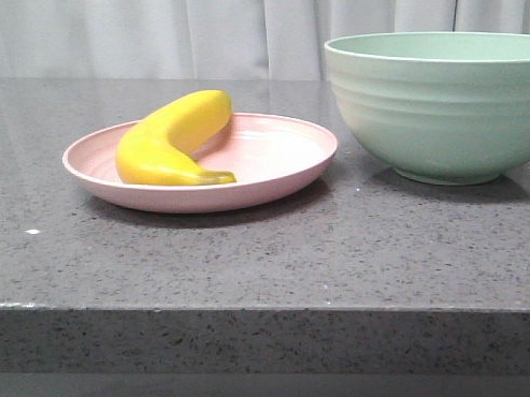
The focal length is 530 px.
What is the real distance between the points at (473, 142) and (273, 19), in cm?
55.7
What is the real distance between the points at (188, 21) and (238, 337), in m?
0.683
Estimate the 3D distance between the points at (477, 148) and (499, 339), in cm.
13.4
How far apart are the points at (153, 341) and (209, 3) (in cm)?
66.7
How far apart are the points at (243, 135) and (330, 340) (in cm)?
28.2
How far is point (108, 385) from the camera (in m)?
0.294
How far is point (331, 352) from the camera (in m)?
0.261
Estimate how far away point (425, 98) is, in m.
0.324
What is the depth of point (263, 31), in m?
0.815
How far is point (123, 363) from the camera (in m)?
0.265
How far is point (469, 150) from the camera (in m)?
0.341
